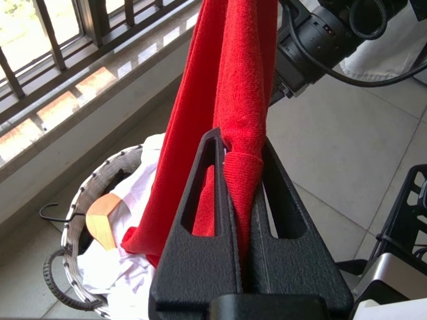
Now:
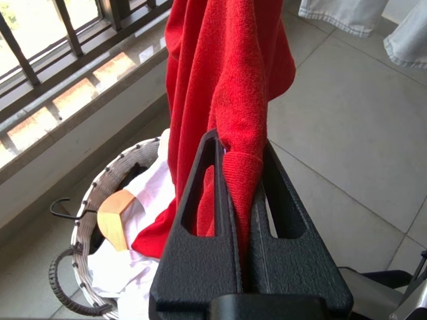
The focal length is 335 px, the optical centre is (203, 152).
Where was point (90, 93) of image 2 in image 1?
[73, 106]
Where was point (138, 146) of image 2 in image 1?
[123, 153]
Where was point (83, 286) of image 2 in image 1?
[74, 283]
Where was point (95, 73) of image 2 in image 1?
[77, 86]
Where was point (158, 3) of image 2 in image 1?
[136, 21]
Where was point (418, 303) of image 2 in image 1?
[374, 277]
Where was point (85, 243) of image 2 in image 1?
[74, 244]
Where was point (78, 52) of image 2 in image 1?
[62, 66]
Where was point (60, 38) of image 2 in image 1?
[44, 53]
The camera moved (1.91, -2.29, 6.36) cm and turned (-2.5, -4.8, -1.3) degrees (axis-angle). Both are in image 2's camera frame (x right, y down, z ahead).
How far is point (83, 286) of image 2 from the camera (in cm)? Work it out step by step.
Match in image 1: (74, 283)
Lens distortion: small
Corrected for the turn = (74, 283) rotated by (2.5, 4.8, 1.3) degrees = (104, 261)
Parallax in y = 261 − 286 = -25 px
Pixels from centre = 261 − 152 = 109 px
Depth = (focal length × move down − pixels from centre × move ahead) / parallax = (335 × (-2.29) − 109 × 6.36) / (-25) = (-767.15 − 693.24) / (-25) = -1460.39 / (-25) = 58.4 cm
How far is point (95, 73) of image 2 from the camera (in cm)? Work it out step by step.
Match in image 1: (77, 86)
Lens distortion: small
Corrected for the turn = (77, 86) rotated by (2.5, 4.8, 1.3) degrees = (109, 70)
Parallax in x = 109 − 95 = 14 px
Pixels from centre = 109 − 203 = -94 px
Depth = (focal length × move right − pixels from centre × move ahead) / parallax = (335 × 1.91 − (-94) × 6.36) / 14 = (639.85 − (-597.84)) / 14 = 1237.69 / 14 = 88.4 cm
